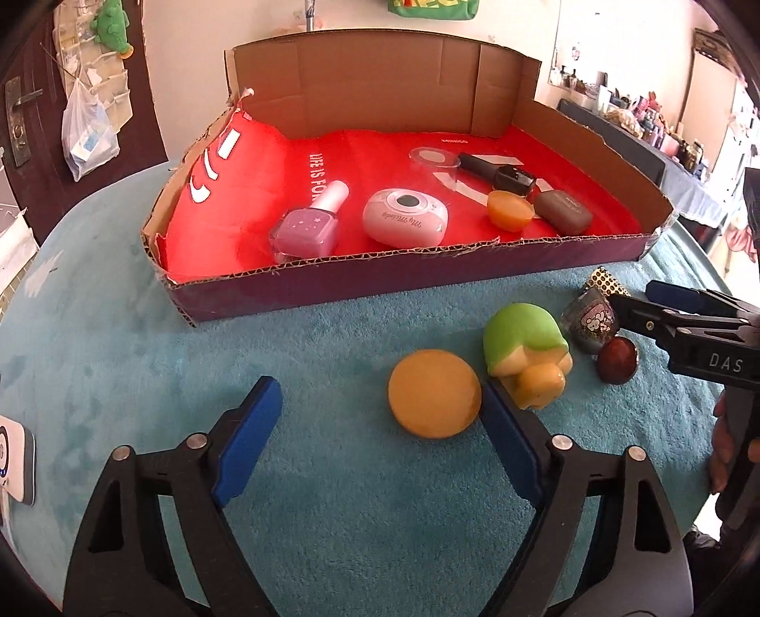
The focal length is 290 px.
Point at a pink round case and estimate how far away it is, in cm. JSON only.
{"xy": [404, 219], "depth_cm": 15.9}
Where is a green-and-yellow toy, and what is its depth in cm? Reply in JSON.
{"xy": [525, 351], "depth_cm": 10.5}
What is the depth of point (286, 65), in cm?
22.6
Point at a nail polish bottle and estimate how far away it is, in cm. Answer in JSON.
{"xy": [309, 226], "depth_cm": 15.9}
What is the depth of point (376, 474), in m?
0.100
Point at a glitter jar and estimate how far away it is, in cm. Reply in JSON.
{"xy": [592, 323], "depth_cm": 12.4}
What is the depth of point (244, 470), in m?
0.073
